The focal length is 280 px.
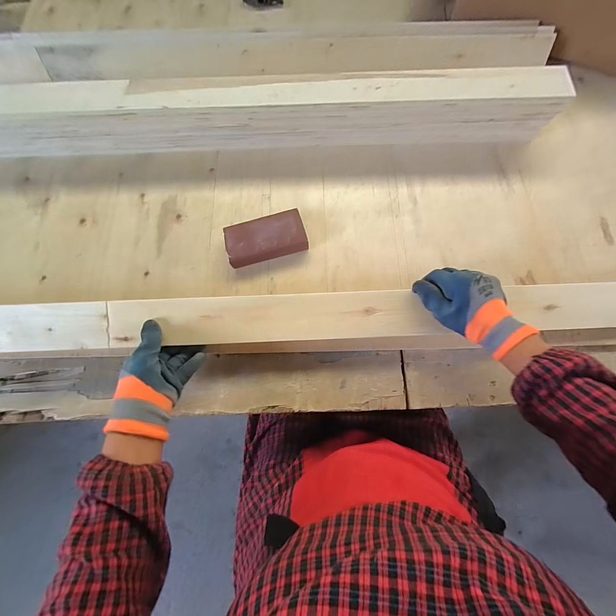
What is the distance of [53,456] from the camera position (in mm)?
1261

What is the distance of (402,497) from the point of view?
341mm

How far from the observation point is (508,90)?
0.48 m

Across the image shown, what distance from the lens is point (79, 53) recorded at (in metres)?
0.61

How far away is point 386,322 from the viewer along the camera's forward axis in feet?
1.40

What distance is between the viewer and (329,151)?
0.57 m

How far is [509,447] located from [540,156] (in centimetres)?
90.5

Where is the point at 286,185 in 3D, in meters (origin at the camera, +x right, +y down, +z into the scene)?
(-0.041, -0.238, 0.545)

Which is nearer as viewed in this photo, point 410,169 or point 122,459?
point 122,459

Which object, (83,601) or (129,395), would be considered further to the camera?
(129,395)

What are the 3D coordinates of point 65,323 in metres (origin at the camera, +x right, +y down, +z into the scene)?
(-0.362, 0.023, 0.420)

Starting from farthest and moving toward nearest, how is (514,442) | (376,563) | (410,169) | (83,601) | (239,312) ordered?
(514,442) > (410,169) > (239,312) > (83,601) > (376,563)

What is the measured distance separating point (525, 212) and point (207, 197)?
59.9cm

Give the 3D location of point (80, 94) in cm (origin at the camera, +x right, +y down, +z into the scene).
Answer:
(-39.3, -36.8, 48.5)

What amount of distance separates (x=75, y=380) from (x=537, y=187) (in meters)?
0.90

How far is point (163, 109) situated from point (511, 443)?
133.0 centimetres

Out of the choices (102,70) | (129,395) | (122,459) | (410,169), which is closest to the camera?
(122,459)

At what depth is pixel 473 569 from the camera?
19.6 centimetres

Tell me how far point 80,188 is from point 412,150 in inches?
27.31

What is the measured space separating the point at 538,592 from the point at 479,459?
994mm

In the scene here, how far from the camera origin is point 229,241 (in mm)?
474

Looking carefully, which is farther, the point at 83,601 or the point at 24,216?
the point at 24,216

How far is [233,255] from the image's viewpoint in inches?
18.35
